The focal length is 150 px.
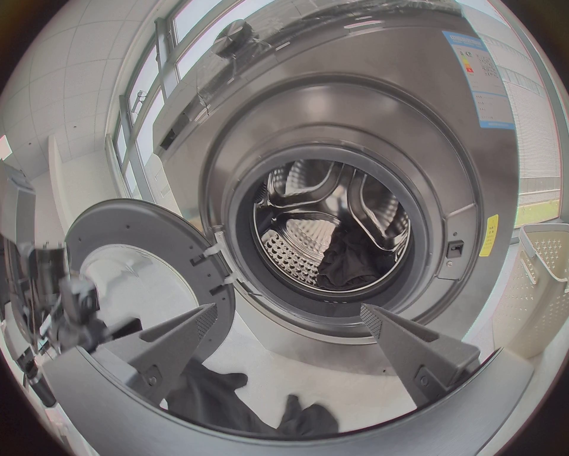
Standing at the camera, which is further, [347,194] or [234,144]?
[347,194]

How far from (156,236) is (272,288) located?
256mm

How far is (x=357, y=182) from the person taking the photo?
1.314ft

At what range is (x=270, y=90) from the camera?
0.138m

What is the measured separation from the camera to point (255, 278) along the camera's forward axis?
0.312 metres

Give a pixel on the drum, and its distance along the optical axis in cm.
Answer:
(332,231), 51.2 cm

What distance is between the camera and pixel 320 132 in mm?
148

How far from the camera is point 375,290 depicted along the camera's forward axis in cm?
26.5

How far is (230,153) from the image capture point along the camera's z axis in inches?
8.14

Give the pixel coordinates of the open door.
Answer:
[135, 249]

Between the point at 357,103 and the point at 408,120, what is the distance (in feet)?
0.170

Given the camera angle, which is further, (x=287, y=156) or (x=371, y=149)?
(x=287, y=156)

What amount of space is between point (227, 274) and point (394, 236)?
19.67 inches

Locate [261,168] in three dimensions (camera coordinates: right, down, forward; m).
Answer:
(-0.030, -0.077, 0.191)

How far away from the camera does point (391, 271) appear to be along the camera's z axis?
25.1 centimetres

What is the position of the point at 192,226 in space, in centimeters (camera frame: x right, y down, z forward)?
(-18.3, -0.3, 27.7)

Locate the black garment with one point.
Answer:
[236,404]

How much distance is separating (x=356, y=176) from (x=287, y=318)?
41.0cm

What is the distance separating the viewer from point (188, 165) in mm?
245

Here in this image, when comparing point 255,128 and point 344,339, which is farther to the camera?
point 344,339
